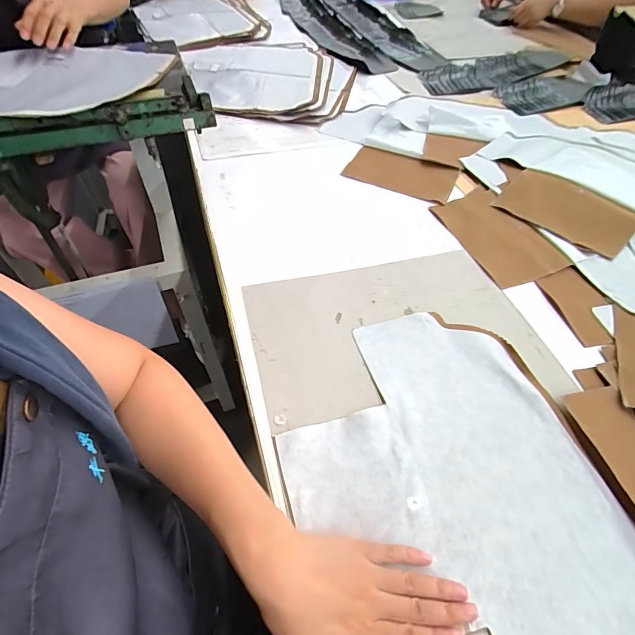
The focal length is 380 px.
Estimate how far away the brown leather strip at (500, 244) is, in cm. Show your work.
Endpoints: (430, 208), (570, 264)
True span ≈ 24.7 cm
Apparent span = √((570 − 430)² + (264 − 208)²) = 151 px
Depth = focal length × true span ÷ apparent span = 380 × 24.7 ÷ 151 = 62.2 cm
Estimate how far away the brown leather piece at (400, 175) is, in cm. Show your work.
Endpoints: (348, 163), (452, 189)
True span ≈ 20.7 cm
Apparent span = √((452 − 348)² + (189 − 163)²) = 107 px
Depth = focal length × true span ÷ apparent span = 380 × 20.7 ÷ 107 = 73.5 cm
